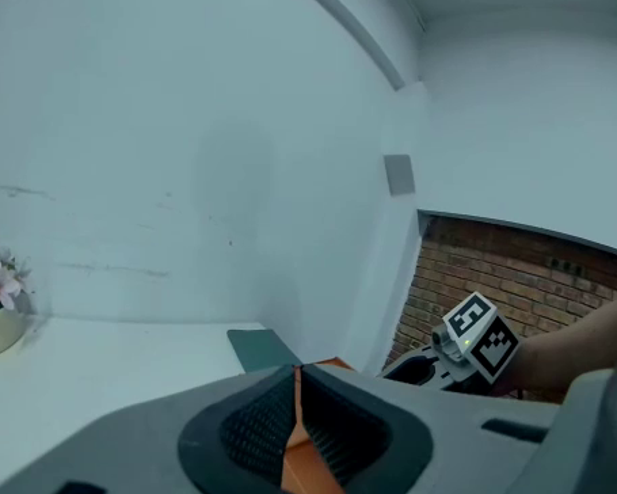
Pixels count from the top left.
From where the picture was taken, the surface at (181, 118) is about 432 millimeters away.
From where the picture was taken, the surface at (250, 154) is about 580 millimeters away.
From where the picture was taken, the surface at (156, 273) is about 455 millimeters away.
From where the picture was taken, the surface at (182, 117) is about 434 millimeters away.
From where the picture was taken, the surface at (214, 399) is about 56 millimeters away.
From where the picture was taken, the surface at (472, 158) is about 897 millimeters away.
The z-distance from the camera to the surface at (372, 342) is 1065 millimeters.
